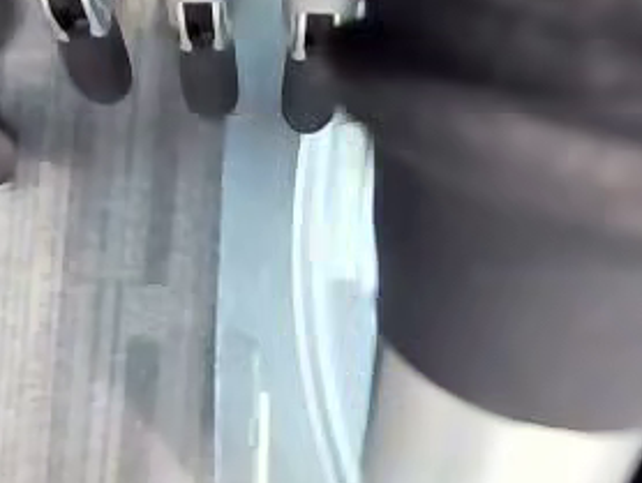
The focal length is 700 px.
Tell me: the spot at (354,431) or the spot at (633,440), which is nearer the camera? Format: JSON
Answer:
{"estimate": "spot at (633,440)"}
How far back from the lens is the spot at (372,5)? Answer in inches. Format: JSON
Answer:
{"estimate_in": 2.5}
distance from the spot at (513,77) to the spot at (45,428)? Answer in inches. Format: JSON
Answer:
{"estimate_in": 23.6}
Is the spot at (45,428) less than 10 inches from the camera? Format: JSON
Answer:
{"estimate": false}
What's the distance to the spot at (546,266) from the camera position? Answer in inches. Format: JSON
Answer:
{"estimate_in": 2.4}
